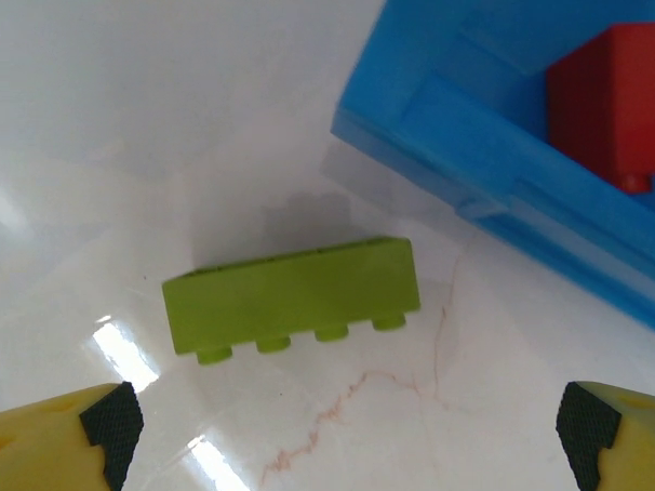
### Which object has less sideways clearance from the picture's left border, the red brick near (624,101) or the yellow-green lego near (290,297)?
the yellow-green lego

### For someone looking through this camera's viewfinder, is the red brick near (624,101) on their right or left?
right

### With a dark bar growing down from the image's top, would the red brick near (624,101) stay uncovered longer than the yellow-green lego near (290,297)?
no

